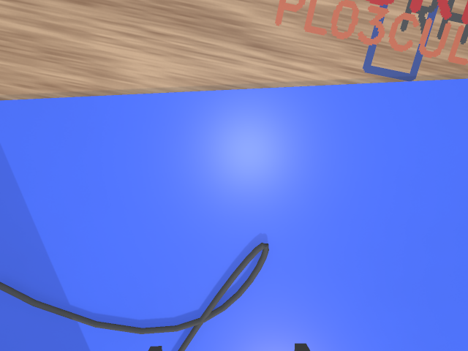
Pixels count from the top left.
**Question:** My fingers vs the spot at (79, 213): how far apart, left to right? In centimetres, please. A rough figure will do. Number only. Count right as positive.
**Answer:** -7

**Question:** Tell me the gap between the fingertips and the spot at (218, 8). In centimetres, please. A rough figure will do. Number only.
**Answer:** 13

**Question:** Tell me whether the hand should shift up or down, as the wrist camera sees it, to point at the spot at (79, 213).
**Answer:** up

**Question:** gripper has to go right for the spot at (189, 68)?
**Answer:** no

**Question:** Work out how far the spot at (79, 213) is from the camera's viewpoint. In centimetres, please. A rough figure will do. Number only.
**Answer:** 17

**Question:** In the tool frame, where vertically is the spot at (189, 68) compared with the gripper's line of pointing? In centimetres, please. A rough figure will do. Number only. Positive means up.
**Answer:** +9

